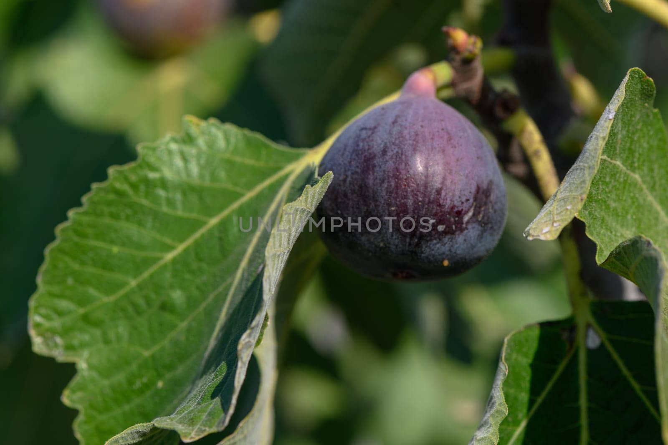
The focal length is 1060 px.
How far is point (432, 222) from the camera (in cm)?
24.5
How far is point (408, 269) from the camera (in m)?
0.256
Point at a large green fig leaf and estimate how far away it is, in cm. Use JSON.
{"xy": [171, 281], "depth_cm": 28.4}
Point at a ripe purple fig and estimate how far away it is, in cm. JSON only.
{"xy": [412, 190], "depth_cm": 24.2}
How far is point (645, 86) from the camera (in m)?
0.249
